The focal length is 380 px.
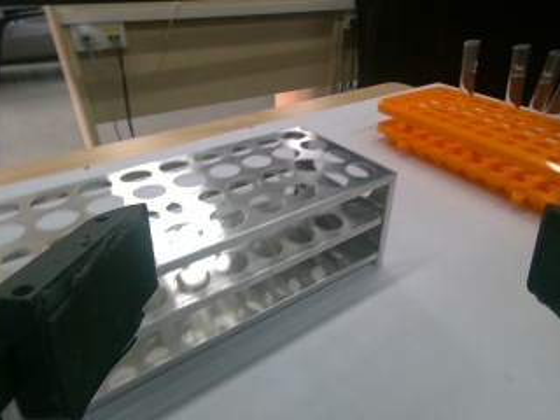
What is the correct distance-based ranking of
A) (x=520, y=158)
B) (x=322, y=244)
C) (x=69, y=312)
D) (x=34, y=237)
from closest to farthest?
1. (x=69, y=312)
2. (x=34, y=237)
3. (x=322, y=244)
4. (x=520, y=158)

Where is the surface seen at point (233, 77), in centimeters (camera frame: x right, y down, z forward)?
(-20.4, -59.0, 170.9)

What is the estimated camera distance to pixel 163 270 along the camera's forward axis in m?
0.169

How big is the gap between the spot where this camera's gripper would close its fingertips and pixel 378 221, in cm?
14.5

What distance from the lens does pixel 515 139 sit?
34.3 cm

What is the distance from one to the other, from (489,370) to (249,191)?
0.164 meters

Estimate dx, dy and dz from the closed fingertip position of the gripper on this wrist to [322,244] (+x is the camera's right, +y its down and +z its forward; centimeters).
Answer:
(1.0, 1.8, 11.2)

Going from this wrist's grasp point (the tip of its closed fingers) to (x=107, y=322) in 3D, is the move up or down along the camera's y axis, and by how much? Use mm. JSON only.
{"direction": "down", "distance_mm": 19}

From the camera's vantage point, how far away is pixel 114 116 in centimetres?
153.0

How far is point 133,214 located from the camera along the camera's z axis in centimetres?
8.3

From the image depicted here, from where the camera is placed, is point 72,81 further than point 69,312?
Yes

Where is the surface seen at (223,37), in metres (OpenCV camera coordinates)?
(-0.234, -0.718, 1.594)

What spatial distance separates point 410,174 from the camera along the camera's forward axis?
15.37 inches

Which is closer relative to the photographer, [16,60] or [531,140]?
[531,140]

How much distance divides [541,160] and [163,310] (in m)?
0.314

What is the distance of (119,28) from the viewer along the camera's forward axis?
138.2 cm

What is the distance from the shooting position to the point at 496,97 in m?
1.195

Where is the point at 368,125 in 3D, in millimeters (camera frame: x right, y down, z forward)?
(120, -114, 506)

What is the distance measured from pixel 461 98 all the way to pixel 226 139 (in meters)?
0.289

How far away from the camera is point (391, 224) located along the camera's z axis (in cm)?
31.4

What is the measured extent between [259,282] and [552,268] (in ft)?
0.525

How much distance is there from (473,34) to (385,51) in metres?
0.338

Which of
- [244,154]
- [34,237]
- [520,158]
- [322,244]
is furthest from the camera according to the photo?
[520,158]

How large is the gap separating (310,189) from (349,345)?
0.301ft

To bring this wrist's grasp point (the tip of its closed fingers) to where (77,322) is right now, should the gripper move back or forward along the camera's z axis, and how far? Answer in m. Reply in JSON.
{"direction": "back", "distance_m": 0.047}

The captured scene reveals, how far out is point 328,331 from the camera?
0.733ft
